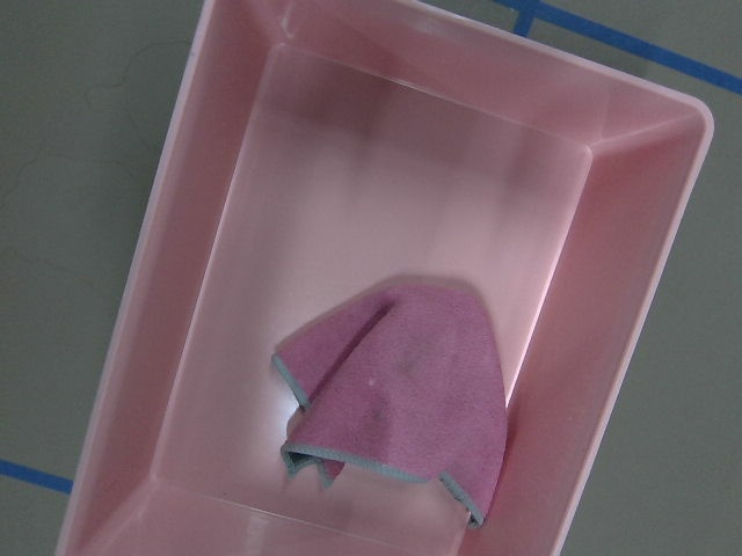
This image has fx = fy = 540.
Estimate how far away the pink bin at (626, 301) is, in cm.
26.3
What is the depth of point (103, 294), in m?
0.353
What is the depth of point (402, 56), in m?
0.300
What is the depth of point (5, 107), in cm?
33.8
